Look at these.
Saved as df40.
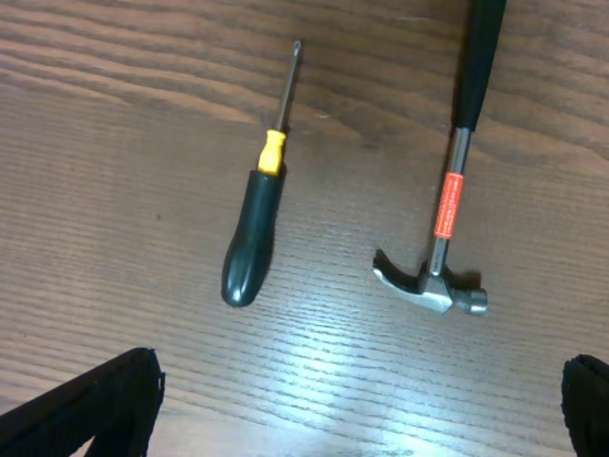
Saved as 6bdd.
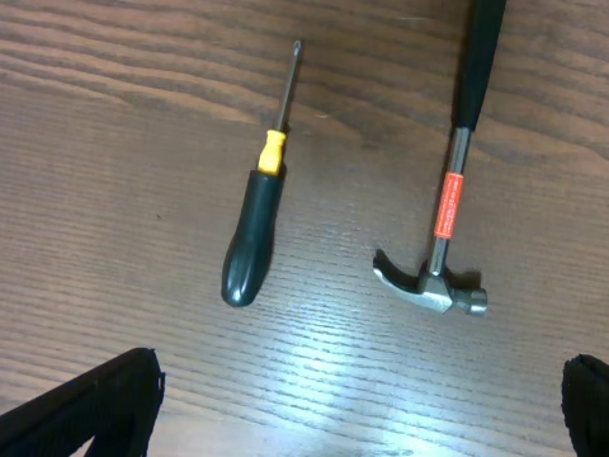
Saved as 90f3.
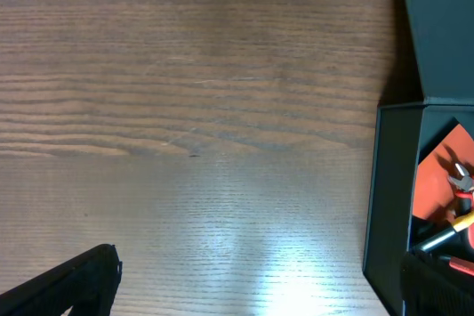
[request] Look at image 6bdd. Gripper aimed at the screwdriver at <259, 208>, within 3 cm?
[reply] no
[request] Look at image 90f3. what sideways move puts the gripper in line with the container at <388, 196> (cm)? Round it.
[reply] Roughly 12 cm right for the container at <388, 196>.
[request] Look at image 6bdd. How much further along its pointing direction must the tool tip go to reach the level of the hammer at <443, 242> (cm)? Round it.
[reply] It's 13 cm.
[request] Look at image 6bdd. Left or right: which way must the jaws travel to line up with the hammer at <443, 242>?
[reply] Right, judging by the image.
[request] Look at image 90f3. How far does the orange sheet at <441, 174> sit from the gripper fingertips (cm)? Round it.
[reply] approx 26 cm
